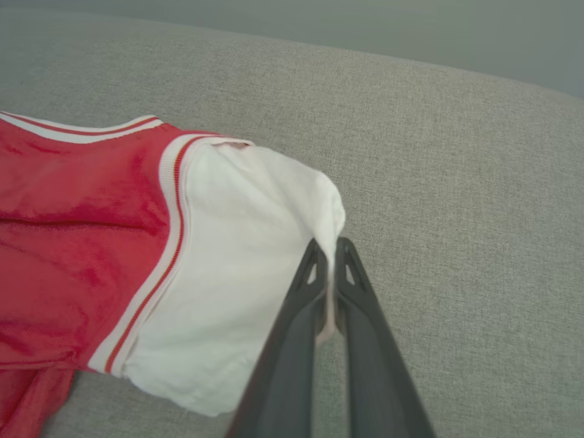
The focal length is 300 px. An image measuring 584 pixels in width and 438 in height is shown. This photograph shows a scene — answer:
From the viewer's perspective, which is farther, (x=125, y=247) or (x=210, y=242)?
(x=125, y=247)

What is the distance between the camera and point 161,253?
17.1 cm

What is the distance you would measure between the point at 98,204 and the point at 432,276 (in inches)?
7.97

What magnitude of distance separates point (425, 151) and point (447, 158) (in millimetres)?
17

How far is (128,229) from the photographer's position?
0.603ft

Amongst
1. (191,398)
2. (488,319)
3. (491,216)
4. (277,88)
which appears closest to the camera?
(191,398)

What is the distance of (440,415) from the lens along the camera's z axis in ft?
0.501

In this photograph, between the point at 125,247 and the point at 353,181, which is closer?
the point at 125,247

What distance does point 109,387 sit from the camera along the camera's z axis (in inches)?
6.43

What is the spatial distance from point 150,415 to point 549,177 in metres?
0.309

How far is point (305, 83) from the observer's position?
0.256m

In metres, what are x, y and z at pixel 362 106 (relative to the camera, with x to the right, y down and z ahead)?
(0.059, -0.093, 0.241)

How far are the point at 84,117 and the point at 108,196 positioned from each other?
103 millimetres

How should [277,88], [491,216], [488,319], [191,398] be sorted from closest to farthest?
1. [191,398]
2. [488,319]
3. [491,216]
4. [277,88]

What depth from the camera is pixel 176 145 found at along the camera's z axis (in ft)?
0.521

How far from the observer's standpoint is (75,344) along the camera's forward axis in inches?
6.49

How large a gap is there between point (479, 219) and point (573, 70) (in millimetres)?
398

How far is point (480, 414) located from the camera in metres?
0.153

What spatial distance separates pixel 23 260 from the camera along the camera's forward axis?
17.7 cm

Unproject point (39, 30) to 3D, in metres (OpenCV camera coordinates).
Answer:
(-0.242, -0.180, 0.292)

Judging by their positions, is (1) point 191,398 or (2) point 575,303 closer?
(1) point 191,398

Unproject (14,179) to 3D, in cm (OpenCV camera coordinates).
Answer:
(-17.3, -2.5, 19.6)

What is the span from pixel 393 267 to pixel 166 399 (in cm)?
14.6
